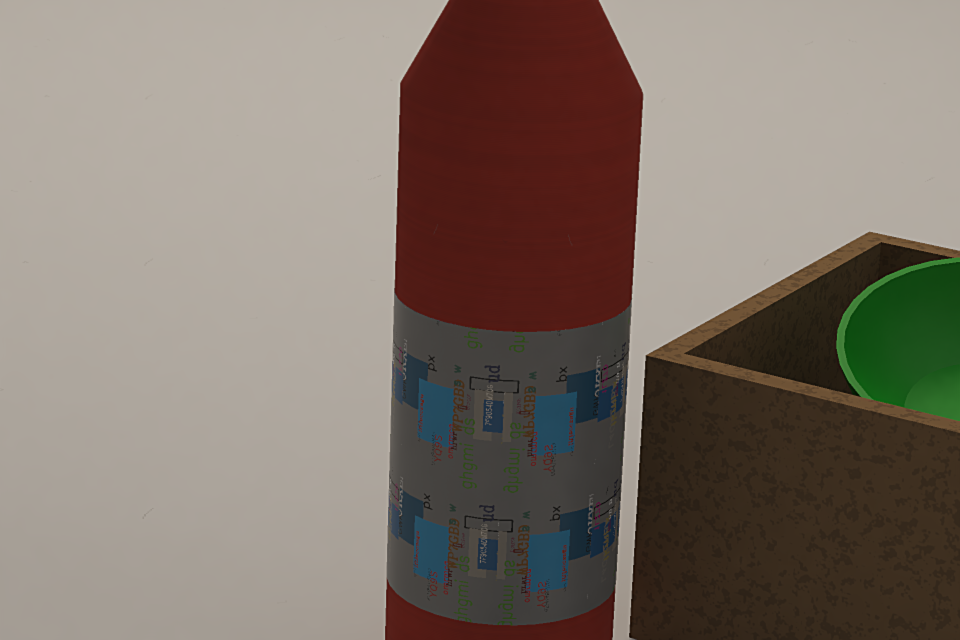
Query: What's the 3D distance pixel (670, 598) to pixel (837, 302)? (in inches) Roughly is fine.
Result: around 7in
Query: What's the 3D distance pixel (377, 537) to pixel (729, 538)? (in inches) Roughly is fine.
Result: around 7in
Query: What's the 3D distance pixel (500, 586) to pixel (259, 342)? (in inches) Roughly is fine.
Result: around 17in
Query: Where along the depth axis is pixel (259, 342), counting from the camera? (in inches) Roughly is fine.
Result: around 57in
